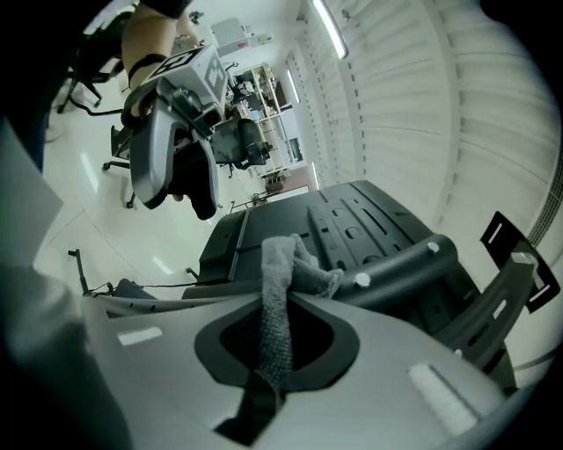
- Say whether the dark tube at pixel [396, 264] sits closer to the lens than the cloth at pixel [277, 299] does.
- No.
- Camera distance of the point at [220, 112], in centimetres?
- 12.8 cm.
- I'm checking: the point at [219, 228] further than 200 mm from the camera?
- Yes.
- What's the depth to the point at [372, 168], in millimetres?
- 2066 mm.
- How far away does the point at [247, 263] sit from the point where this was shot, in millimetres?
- 350 mm.
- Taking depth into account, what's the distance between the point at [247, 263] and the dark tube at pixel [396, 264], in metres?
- 0.328 m.
